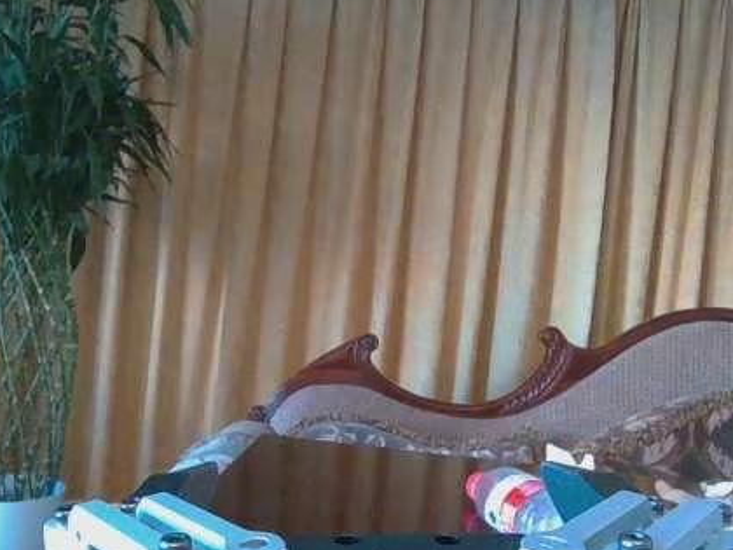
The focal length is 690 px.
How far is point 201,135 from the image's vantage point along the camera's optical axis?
8.892 ft

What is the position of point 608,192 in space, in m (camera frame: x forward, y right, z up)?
(2.647, 0.913, 0.308)

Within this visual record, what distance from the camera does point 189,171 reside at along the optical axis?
2.707 metres

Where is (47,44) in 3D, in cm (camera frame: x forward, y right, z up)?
(190.7, -88.2, 63.7)

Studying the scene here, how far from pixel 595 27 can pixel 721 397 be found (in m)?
1.510

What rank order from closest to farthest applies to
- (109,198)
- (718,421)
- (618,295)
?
(718,421)
(109,198)
(618,295)

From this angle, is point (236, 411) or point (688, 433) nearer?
point (688, 433)

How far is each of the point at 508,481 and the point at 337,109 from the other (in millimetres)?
2234

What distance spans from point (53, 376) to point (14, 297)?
0.278 meters

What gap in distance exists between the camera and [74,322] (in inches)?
82.09

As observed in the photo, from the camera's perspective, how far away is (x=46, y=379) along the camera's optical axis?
206.7 cm

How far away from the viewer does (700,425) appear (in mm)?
1808

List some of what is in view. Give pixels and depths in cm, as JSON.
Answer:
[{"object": "bottle", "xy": [506, 500], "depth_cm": 62.9}]

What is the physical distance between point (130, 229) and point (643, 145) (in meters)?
2.011

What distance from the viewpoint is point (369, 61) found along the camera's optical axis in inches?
106.33

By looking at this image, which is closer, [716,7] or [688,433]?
[688,433]

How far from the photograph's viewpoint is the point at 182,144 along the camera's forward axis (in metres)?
2.711

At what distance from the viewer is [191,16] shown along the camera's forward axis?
272.4 centimetres
